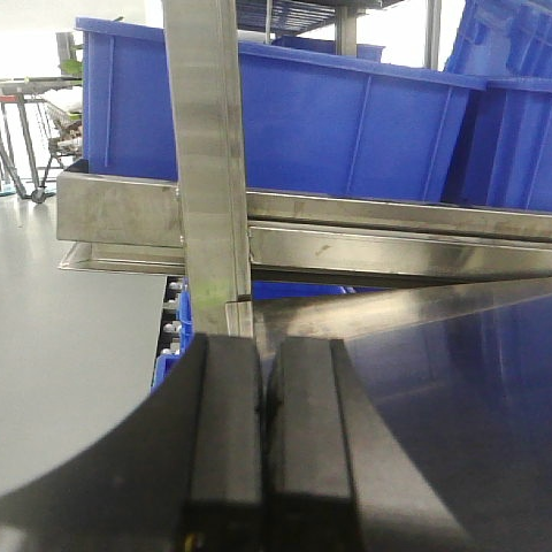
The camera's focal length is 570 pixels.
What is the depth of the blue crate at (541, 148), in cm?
63.6
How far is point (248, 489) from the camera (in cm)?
7.2
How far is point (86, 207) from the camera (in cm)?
58.5
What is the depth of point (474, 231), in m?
0.627
